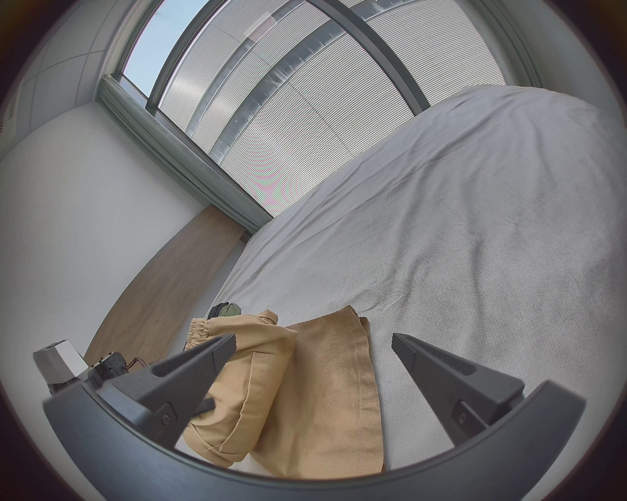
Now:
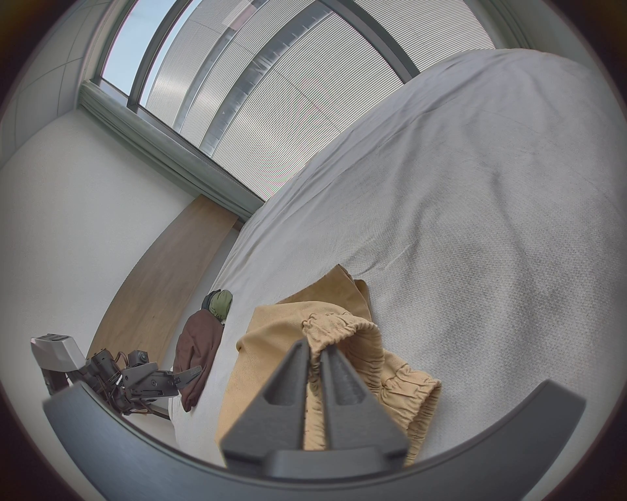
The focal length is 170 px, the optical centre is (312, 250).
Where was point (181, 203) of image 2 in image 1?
[192, 211]
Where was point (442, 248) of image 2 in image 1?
[426, 301]
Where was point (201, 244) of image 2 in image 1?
[208, 253]
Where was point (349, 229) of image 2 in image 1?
[357, 270]
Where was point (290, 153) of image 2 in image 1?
[300, 173]
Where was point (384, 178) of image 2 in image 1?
[389, 226]
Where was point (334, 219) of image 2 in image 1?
[344, 257]
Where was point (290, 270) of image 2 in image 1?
[302, 297]
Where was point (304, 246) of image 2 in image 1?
[315, 277]
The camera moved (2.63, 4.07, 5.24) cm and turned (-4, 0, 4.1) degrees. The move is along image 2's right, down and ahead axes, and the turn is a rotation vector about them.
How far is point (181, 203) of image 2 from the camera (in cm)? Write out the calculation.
In image 1: (192, 211)
Lens distortion: too large to triangulate
Depth by eye ≈ 113.0 cm
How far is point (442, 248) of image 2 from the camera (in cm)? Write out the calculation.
In image 1: (426, 301)
Lens distortion: too large to triangulate
Depth by eye ≈ 12.8 cm
